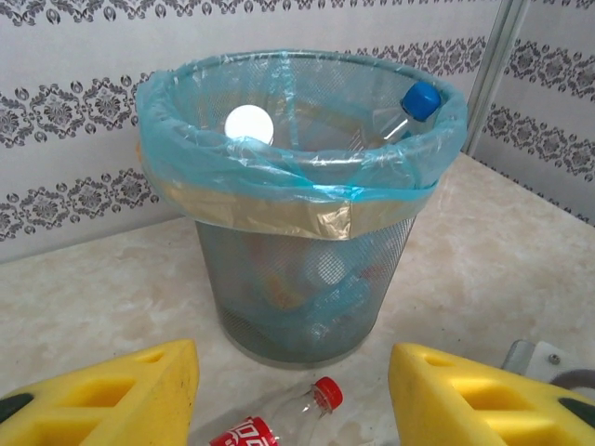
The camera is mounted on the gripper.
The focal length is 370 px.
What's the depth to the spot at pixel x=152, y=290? about 502 mm
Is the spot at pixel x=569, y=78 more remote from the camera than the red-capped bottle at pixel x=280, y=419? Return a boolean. true
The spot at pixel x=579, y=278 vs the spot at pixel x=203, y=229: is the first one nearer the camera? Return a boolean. false
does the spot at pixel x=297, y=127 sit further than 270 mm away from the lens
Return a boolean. true
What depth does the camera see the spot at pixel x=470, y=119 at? about 851 mm
